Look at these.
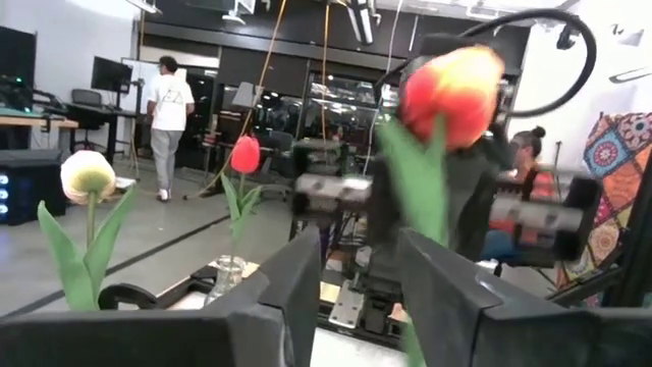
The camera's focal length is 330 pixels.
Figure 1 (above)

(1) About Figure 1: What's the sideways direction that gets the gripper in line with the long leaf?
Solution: left
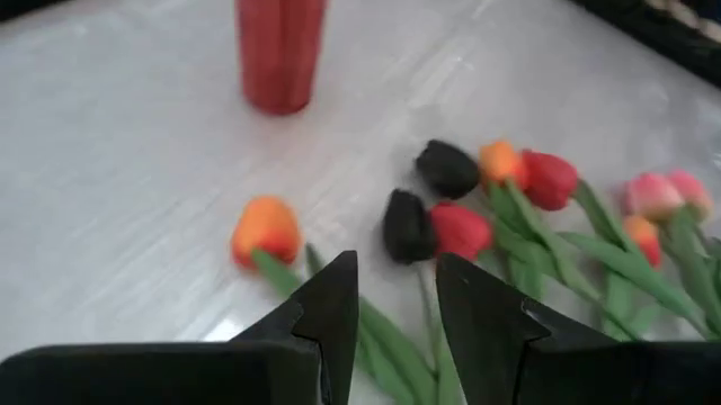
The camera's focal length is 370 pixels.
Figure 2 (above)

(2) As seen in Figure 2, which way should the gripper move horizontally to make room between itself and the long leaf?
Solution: left
